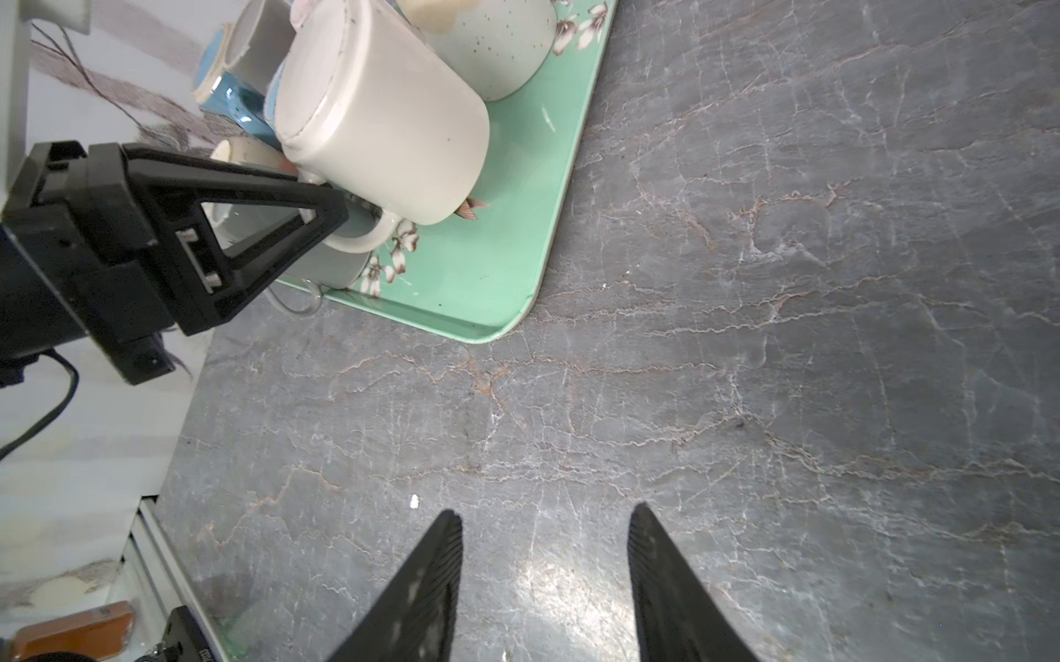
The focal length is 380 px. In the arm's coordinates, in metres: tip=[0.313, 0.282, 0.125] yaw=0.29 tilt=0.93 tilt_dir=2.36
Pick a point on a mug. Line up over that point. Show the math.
Mug: at (381, 120)
Where the gripper would land: (663, 489)
Gap right in the image: about -0.077 m
Gap up in the image: about 0.154 m
Image right, in the arm's axes = (cos(yaw), sin(yaw)) = (cos(0.29), sin(0.29)) = (0.958, 0.286)
Image up, in the arm's axes = (-sin(yaw), cos(yaw)) = (-0.286, 0.958)
Move = gap right * image right + gap up * image up = -0.077 * (0.958, 0.286) + 0.154 * (-0.286, 0.958) = (-0.118, 0.126) m
Target = tip + move = (0.313, 0.282) + (-0.118, 0.126) = (0.195, 0.408) m
Length of the move = sqrt((-0.118)^2 + 0.126^2) = 0.173 m
Lined up before the move (within 0.02 m)? 0.173 >= 0.02, so no
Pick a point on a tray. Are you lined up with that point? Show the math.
Tray: at (465, 288)
Where the gripper would land: (663, 489)
Gap right in the image: about -0.130 m
Gap up in the image: about 0.125 m
Image right, in the arm's axes = (cos(yaw), sin(yaw)) = (cos(0.29), sin(0.29)) = (0.958, 0.286)
Image up, in the arm's axes = (-sin(yaw), cos(yaw)) = (-0.286, 0.958)
Move = gap right * image right + gap up * image up = -0.130 * (0.958, 0.286) + 0.125 * (-0.286, 0.958) = (-0.160, 0.083) m
Target = tip + move = (0.313, 0.282) + (-0.160, 0.083) = (0.153, 0.365) m
Length of the move = sqrt((-0.160)^2 + 0.083^2) = 0.180 m
Lined up (within 0.02 m)? 0.180 >= 0.02, so no
